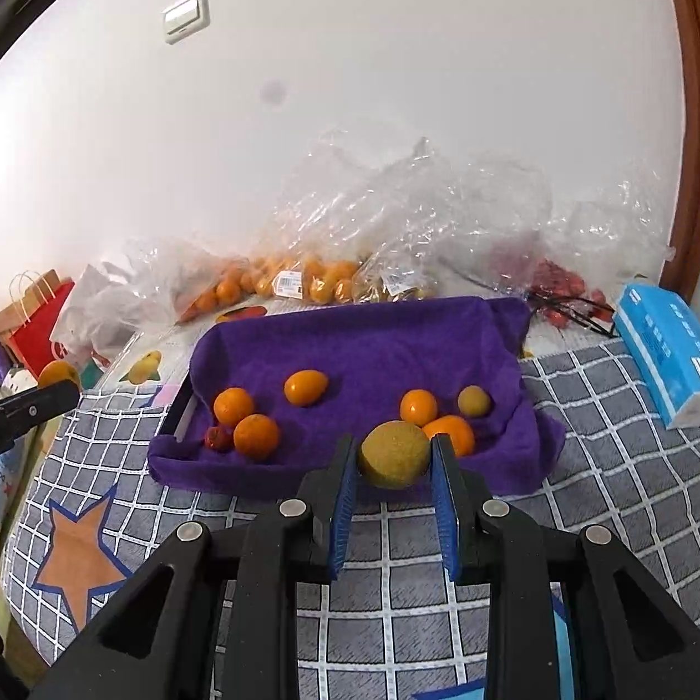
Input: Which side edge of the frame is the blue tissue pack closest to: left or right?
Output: right
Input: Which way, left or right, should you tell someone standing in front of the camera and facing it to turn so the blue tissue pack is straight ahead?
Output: left
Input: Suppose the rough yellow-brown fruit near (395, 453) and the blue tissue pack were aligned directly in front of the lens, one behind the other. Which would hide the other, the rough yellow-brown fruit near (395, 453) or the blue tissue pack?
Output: the rough yellow-brown fruit
